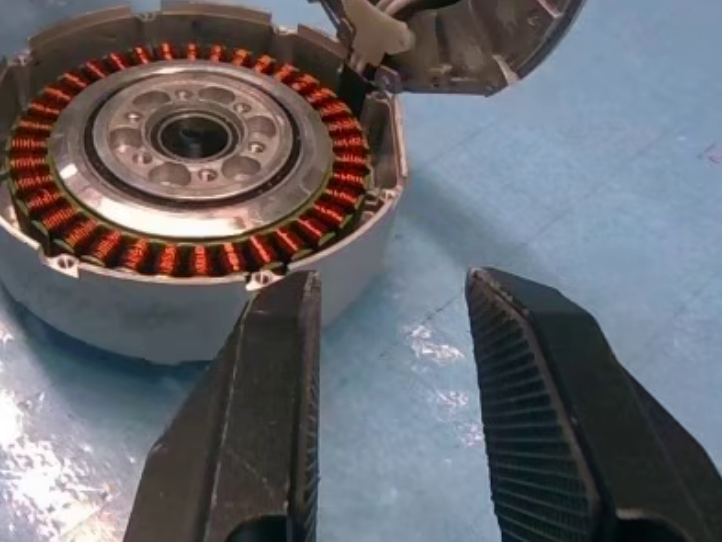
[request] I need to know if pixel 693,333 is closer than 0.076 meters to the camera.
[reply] nope
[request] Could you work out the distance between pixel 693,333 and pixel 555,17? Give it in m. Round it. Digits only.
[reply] 0.10
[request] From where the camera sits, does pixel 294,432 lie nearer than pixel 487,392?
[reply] yep
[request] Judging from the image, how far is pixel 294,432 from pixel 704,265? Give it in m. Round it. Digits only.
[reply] 0.17
